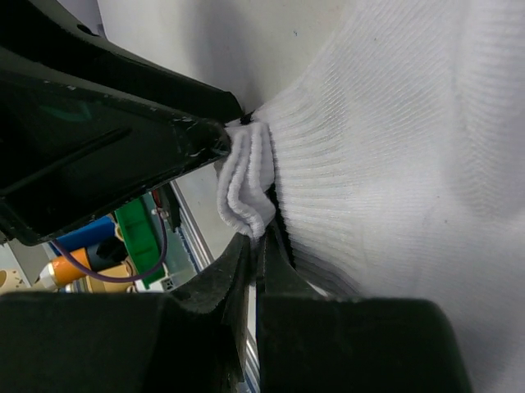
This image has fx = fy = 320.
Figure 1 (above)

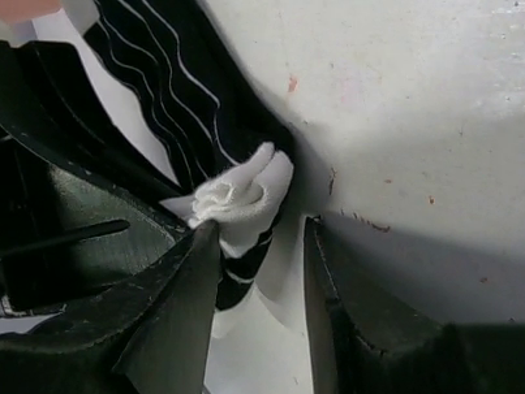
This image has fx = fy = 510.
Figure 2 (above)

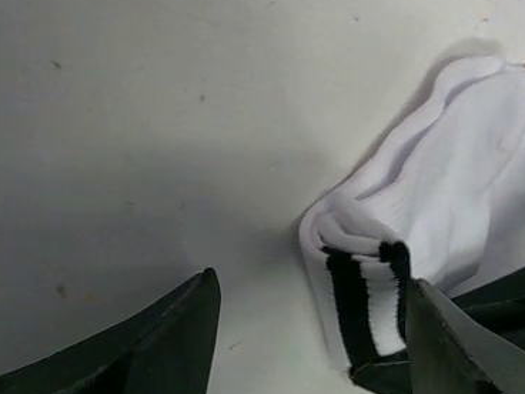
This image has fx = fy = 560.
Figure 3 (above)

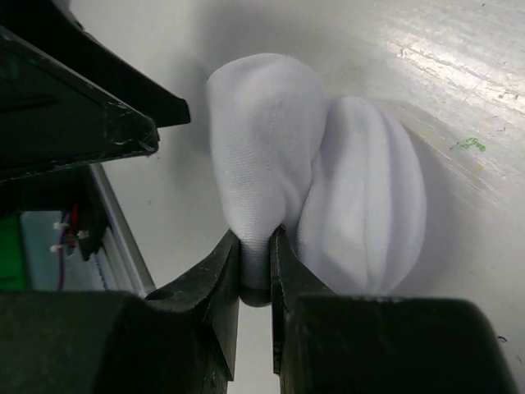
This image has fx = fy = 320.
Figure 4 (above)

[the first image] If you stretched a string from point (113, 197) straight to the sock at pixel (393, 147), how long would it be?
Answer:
Just about 102 mm.
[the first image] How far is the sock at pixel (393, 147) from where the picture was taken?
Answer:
79 mm from the camera.
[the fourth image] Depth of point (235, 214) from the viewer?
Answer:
That's 127 mm.
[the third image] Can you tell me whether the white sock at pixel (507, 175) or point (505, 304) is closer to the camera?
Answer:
Point (505, 304) is nearer.
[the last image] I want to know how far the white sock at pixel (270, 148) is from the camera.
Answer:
Roughly 122 mm from the viewpoint.
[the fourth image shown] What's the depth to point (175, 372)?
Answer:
Roughly 54 mm.
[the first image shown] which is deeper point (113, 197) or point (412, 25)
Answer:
Point (113, 197).
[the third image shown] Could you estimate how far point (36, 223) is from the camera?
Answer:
125 mm, roughly.
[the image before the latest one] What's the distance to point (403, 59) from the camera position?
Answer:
Maybe 177 mm.
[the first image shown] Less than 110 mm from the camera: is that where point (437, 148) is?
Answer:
Yes.
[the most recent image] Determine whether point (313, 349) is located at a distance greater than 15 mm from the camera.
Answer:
Yes.
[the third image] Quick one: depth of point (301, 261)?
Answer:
182 mm from the camera.
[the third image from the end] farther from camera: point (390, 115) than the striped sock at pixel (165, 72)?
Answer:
No.
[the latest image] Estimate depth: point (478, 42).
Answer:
I'd estimate 108 mm.
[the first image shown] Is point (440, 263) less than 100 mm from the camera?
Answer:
Yes.
